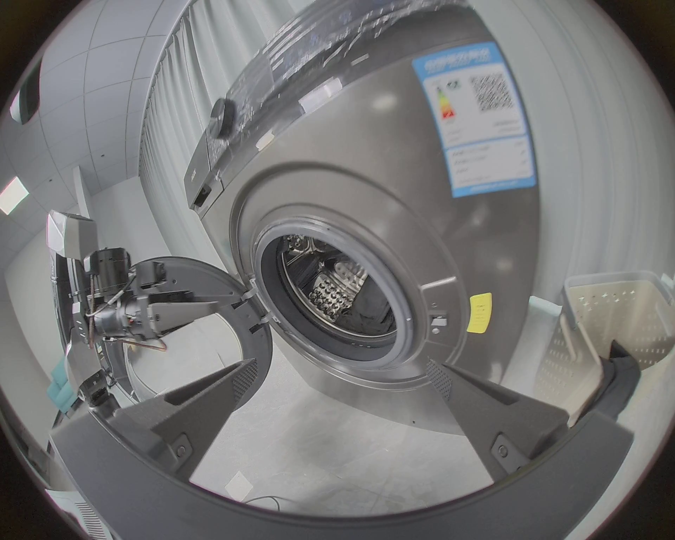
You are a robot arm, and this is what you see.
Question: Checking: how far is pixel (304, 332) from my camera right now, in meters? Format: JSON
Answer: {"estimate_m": 0.430}

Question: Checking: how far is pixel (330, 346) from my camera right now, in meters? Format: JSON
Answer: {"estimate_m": 0.418}

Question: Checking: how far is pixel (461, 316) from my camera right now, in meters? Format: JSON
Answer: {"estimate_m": 0.175}

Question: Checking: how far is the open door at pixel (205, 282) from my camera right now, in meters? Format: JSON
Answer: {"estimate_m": 0.341}

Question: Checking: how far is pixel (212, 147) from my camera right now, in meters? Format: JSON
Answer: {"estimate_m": 0.223}

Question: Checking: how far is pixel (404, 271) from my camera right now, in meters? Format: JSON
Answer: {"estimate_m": 0.195}

